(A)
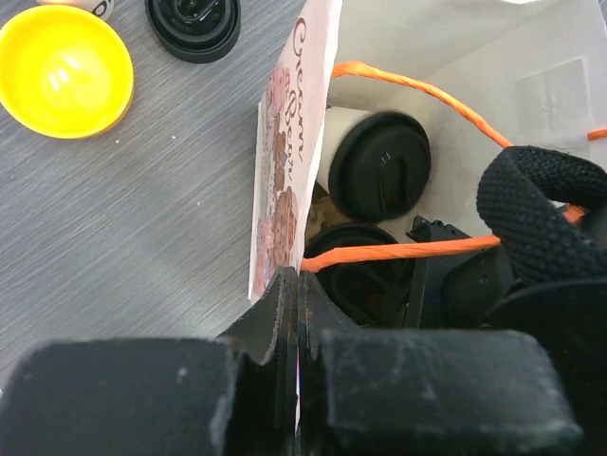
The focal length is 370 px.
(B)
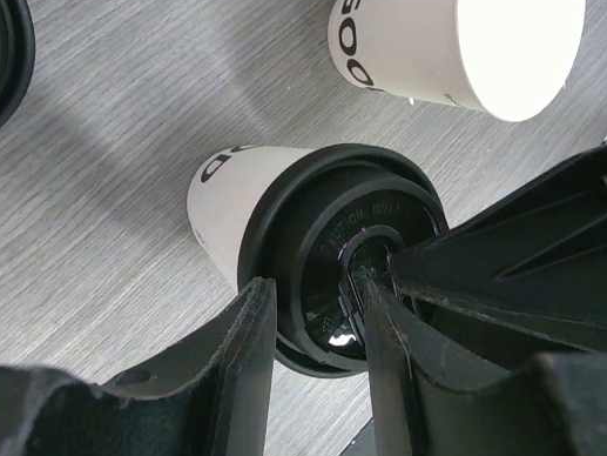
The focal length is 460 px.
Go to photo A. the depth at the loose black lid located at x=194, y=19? 34.7 cm
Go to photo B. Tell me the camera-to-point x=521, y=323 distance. 12.7 cm
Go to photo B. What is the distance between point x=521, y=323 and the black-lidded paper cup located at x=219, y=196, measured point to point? 13.0 cm
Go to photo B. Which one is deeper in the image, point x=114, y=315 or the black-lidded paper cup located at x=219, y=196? point x=114, y=315
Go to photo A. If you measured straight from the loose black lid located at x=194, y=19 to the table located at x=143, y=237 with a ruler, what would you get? 21.9 cm
